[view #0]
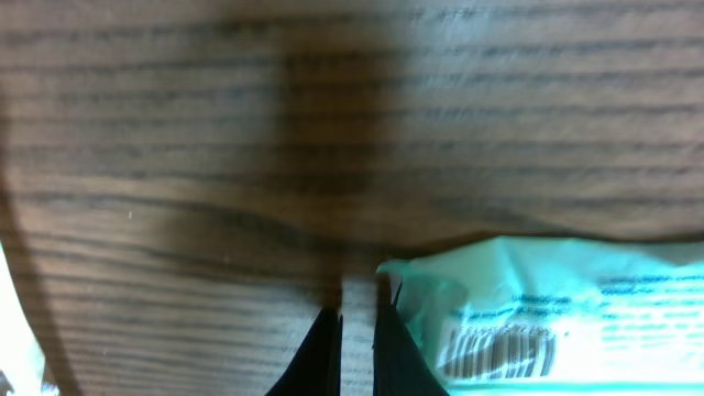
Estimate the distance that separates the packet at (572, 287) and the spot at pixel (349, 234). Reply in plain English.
roughly 59 millimetres
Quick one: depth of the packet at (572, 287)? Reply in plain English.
91 millimetres, roughly.
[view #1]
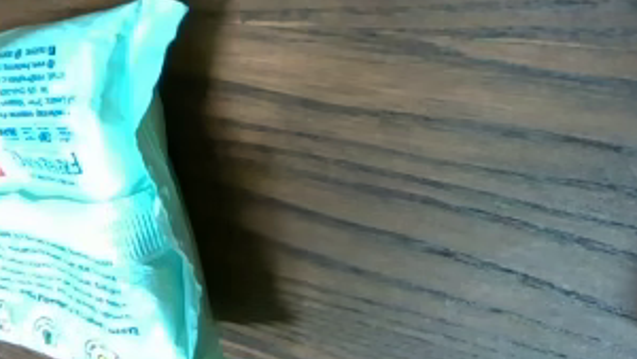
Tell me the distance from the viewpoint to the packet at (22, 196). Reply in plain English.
About 131 millimetres from the camera.
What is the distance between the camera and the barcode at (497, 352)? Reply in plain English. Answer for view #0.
The depth is 99 millimetres.
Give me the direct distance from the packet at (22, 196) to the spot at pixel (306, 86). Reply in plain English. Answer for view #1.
I get 60 millimetres.
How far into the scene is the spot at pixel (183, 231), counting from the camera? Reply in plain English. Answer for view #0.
Looks like 90 millimetres.
